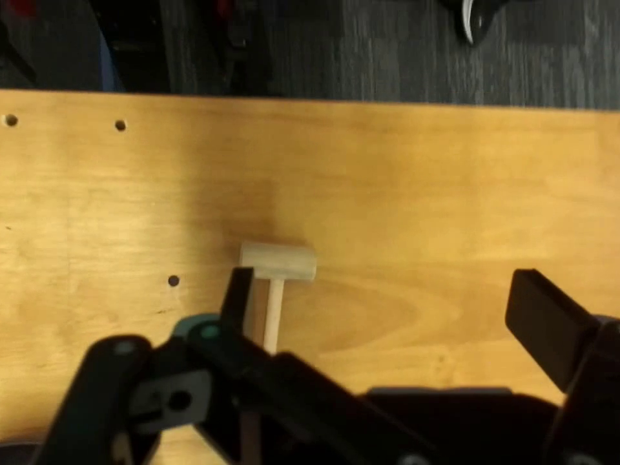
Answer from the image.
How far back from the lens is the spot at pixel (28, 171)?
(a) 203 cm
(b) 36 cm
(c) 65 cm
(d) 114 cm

(b) 36 cm

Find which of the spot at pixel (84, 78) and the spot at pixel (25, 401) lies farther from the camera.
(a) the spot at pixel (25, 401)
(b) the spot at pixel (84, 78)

(b) the spot at pixel (84, 78)

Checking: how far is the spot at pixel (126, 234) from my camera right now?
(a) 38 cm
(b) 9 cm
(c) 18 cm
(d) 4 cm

(a) 38 cm

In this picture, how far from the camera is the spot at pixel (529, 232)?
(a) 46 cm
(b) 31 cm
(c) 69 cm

(a) 46 cm

